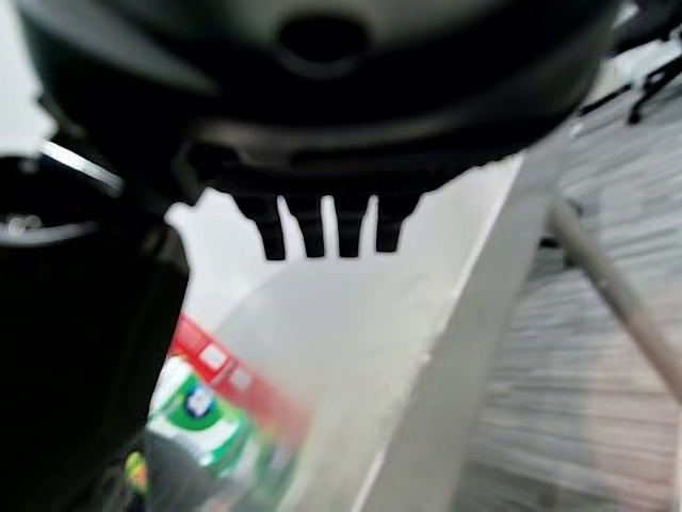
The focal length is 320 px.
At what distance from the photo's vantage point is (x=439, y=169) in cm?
6.9

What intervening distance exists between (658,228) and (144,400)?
156.2cm

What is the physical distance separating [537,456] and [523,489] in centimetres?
9.7

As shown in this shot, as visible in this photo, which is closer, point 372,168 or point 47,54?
point 47,54

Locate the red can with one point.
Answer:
[239,379]

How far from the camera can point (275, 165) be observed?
0.068m

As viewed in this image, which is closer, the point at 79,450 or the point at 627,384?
the point at 79,450

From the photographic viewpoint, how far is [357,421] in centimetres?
20.2

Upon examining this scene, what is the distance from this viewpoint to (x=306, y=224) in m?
0.141

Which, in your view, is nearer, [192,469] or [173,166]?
[173,166]

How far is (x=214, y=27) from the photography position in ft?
0.144

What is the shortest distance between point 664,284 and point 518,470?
27.76 inches

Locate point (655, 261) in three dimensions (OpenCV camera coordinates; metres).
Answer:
(1.020, -0.016, 1.030)

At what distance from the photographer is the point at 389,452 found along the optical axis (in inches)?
6.45

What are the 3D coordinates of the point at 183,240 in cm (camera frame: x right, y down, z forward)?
(-3.0, -0.5, 6.2)

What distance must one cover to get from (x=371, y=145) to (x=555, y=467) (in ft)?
3.693

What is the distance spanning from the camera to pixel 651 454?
0.717 m

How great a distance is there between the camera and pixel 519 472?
3.019 feet
